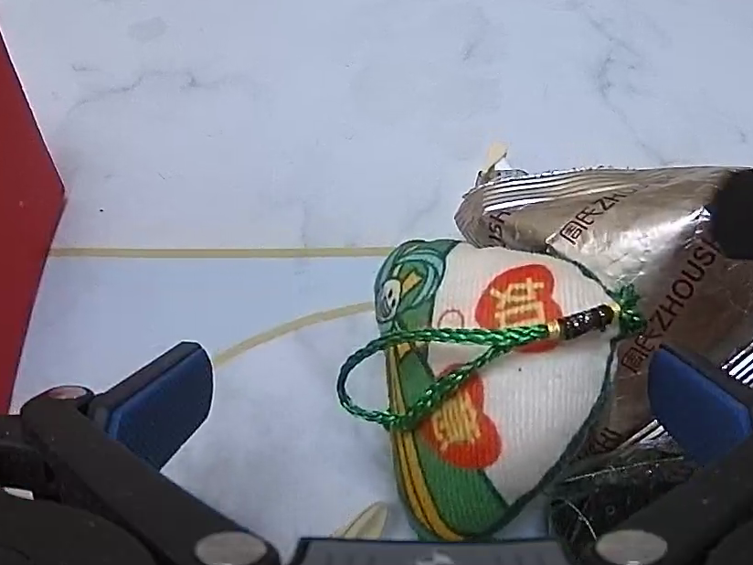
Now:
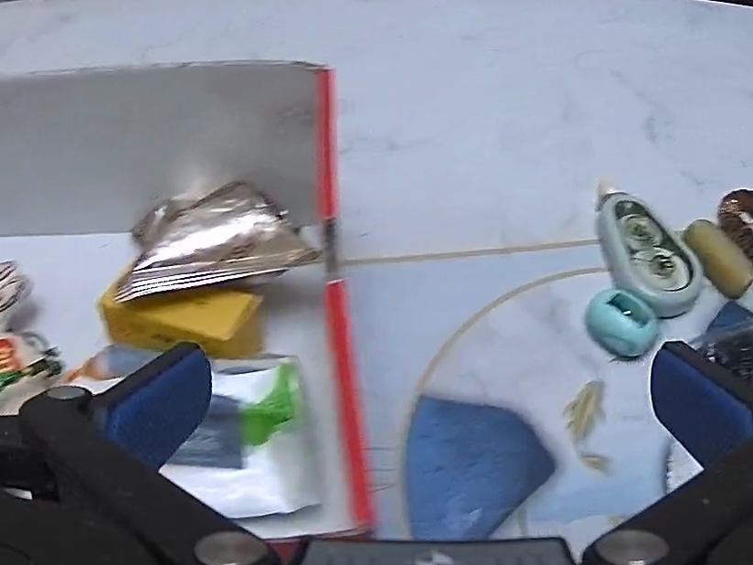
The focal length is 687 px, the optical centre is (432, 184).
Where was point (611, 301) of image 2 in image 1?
hidden
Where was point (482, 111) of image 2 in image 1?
[341, 36]
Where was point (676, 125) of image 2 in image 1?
[644, 72]
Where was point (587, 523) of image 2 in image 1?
out of view
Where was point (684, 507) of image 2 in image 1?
on the gripper
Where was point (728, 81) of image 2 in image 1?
[737, 19]
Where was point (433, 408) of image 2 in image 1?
hidden
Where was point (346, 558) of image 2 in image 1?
on the gripper
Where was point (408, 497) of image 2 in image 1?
out of view
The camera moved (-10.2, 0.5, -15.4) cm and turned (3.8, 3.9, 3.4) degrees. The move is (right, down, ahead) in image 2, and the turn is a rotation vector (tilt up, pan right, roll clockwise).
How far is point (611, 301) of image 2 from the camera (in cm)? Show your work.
Same point in image 1: hidden, so can't triangulate
Estimated depth ~ 34.3 cm
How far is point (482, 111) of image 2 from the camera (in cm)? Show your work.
Same point in image 1: (341, 36)
Lens distortion: small
Corrected for the turn = (341, 36) rotated by (-3.8, -3.9, -3.4) degrees = (287, 89)
Shift in x = 287 - 482 = -195 px
Pixels from centre = 287 - 432 = -145 px
Depth = (focal length * move right - pixels from centre * move ahead) / shift = (687 * (-10.2) - (-145) * (-15.4)) / (-195) = (-7007.4 - 2233) / (-195) = -9240.4 / (-195) = 47.4 cm
